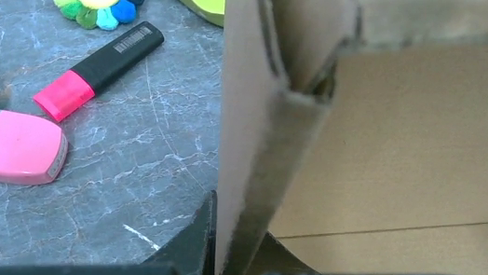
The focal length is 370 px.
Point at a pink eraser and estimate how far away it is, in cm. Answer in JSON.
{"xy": [13, 147], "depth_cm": 22.2}
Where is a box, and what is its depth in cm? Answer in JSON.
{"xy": [371, 147], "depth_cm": 15.8}
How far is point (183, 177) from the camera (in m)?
0.248
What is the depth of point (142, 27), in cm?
28.3
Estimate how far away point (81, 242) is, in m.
0.223
